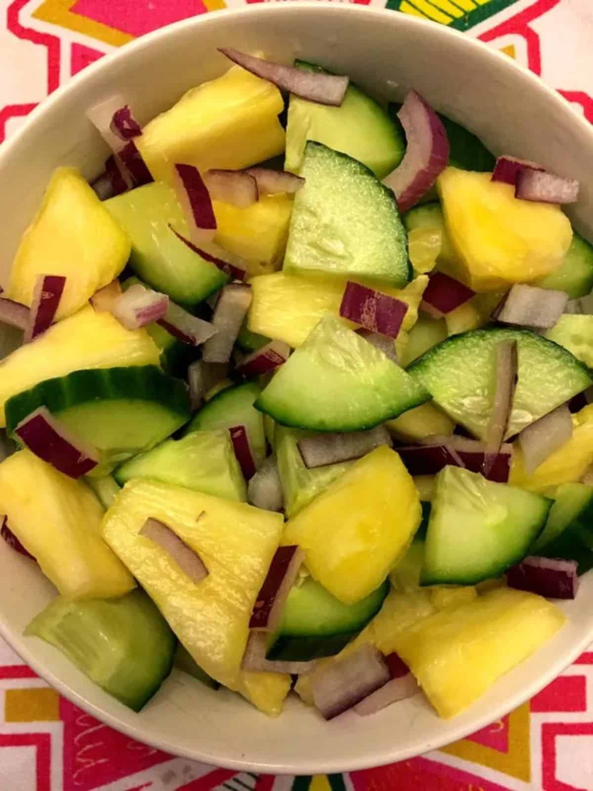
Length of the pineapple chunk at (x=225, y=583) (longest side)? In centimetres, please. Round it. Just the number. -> 5
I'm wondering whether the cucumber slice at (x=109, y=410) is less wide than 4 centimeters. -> Yes.
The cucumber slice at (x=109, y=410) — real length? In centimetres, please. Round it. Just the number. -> 3
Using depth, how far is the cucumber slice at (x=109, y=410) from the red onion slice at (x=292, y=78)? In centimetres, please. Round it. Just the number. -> 7
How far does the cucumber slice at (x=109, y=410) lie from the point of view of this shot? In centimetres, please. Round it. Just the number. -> 20
